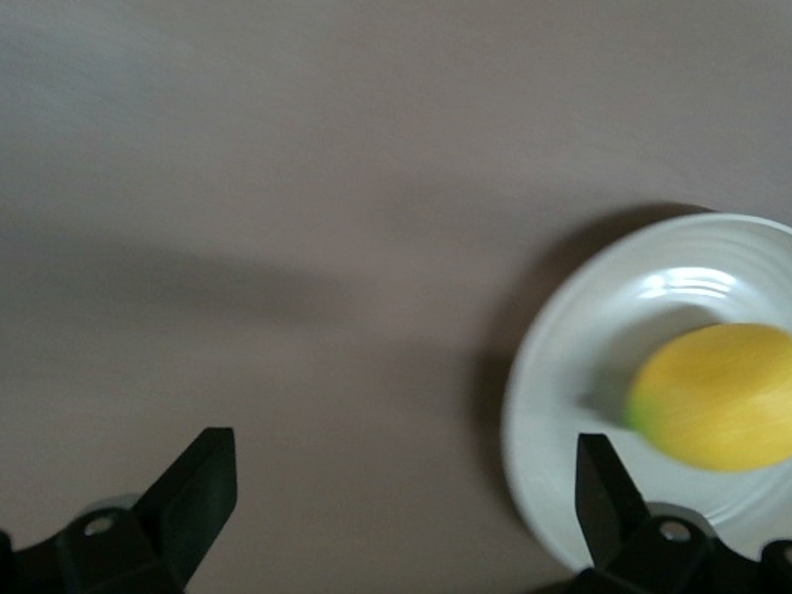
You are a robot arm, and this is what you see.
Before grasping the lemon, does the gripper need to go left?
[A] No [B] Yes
A
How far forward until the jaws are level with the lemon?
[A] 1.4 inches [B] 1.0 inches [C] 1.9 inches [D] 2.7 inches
D
